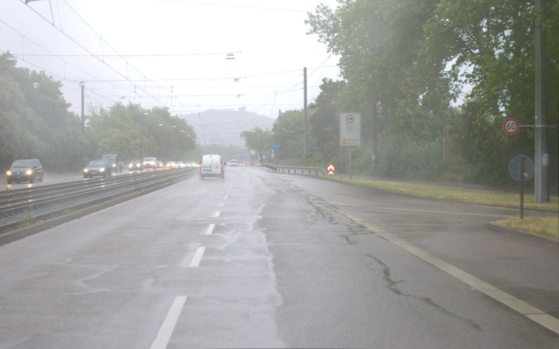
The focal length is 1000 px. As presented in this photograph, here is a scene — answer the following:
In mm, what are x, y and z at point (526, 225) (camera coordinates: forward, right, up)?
(20222, 5041, -1095)

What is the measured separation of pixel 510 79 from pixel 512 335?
34928 millimetres

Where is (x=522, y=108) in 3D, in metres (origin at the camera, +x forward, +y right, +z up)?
(42.38, 10.39, 2.64)

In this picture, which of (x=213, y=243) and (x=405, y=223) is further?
(x=405, y=223)

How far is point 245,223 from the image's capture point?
884 inches

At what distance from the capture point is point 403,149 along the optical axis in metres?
76.9

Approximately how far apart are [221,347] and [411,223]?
15148mm

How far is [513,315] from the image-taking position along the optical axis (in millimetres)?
9782

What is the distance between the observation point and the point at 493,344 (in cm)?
818

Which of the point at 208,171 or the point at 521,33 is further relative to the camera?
the point at 208,171

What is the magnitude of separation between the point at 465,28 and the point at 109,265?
128 ft

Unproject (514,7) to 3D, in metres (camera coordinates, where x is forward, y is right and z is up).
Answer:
(44.80, 10.62, 7.30)

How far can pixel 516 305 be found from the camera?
10.3 meters

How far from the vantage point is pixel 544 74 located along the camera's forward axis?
4062 centimetres

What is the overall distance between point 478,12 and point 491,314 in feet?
142

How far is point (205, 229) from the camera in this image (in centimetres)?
2049

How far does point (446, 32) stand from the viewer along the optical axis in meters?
50.2

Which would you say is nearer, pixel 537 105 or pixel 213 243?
pixel 213 243

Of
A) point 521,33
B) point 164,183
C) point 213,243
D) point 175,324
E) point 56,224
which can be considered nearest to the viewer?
point 175,324

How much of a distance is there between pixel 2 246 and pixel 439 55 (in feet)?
128

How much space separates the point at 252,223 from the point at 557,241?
7.48 meters

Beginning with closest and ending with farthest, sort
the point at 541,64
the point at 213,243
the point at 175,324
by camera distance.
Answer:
the point at 175,324
the point at 213,243
the point at 541,64

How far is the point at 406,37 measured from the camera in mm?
53815
